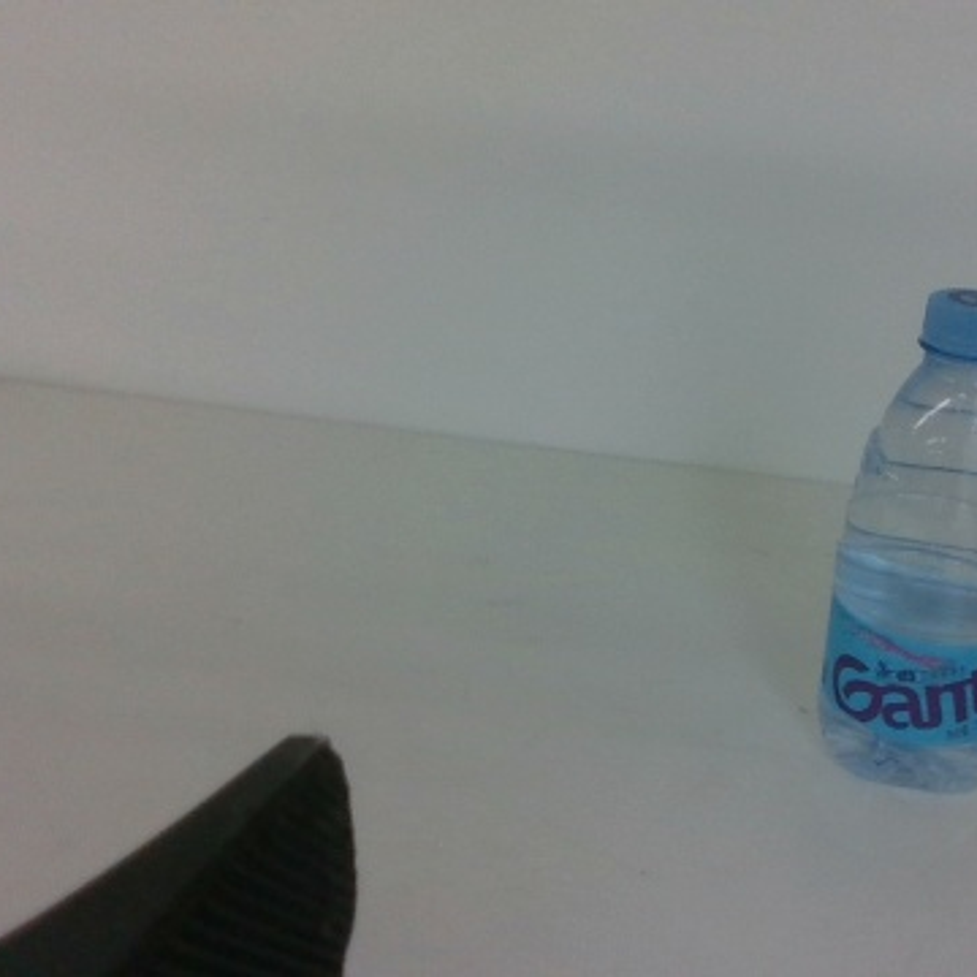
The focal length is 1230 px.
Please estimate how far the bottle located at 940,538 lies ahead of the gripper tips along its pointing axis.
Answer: Approx. 24.8 centimeters
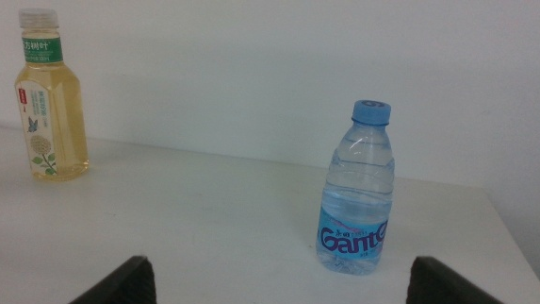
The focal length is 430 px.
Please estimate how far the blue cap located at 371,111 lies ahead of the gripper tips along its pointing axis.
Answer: Approx. 24.6 centimeters
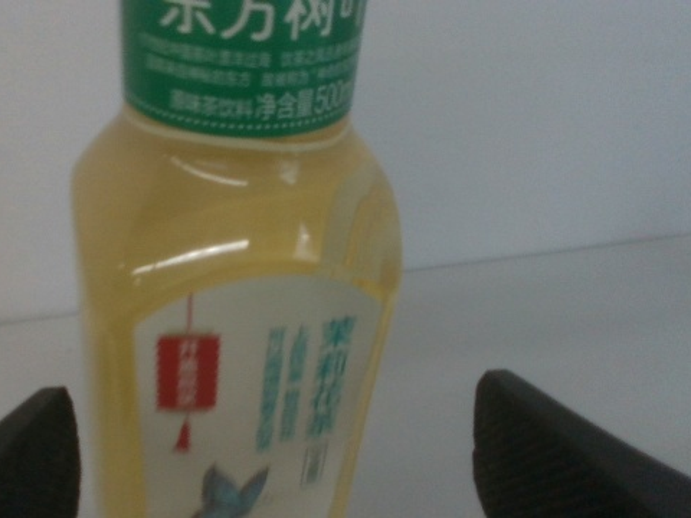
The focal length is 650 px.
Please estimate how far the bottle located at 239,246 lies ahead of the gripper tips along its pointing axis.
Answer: Approx. 18.4 centimeters
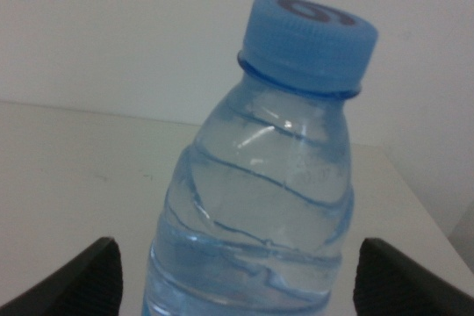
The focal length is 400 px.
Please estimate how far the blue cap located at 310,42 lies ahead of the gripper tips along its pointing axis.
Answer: Approx. 25.9 centimeters
